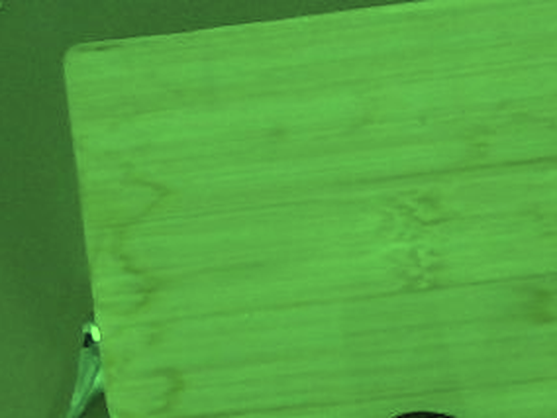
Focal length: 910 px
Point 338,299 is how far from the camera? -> ~20cm
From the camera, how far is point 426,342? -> ~20cm
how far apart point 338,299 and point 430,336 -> ~2cm
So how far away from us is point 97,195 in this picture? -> ~20cm
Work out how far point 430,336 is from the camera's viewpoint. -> ~20cm
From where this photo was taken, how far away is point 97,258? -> ~20cm
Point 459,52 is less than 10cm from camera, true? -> No
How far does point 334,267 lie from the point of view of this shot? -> ~20cm
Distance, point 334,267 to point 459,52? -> ~6cm
